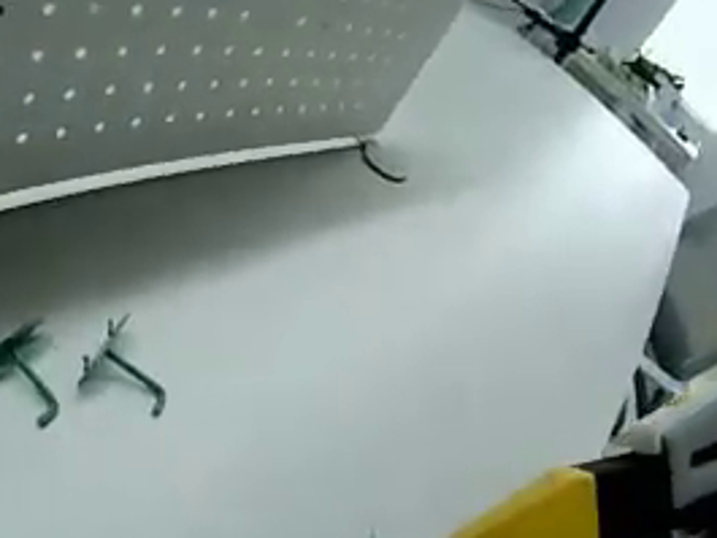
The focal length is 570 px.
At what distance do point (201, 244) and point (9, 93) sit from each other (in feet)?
0.51

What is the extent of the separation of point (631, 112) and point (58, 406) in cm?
342.2

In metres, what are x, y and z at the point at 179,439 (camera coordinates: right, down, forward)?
(-0.085, 0.081, 0.257)

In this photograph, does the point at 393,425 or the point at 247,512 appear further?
the point at 393,425

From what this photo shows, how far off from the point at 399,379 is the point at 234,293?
119 mm

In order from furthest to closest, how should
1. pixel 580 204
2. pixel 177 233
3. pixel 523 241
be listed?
pixel 580 204, pixel 523 241, pixel 177 233

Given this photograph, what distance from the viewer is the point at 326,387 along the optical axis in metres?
0.33

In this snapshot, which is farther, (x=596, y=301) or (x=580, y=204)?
(x=580, y=204)

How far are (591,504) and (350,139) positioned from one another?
1.549 ft

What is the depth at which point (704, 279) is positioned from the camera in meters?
1.20

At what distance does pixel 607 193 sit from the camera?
3.183ft

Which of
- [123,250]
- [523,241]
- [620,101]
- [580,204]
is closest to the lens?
[123,250]

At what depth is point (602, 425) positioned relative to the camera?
460mm

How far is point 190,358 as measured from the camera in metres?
0.29

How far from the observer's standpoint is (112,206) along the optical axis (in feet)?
1.10

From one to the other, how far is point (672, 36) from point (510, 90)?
447.6 cm

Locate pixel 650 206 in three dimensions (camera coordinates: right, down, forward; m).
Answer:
(0.641, -0.144, 1.136)

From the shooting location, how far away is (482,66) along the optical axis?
1123 mm

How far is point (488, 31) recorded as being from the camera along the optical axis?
4.950 ft

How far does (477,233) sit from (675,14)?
517.0cm

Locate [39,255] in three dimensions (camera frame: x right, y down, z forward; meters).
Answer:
(-0.175, -0.010, 0.282)

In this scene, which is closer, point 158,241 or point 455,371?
point 158,241

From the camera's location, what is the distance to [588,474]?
5.29 inches
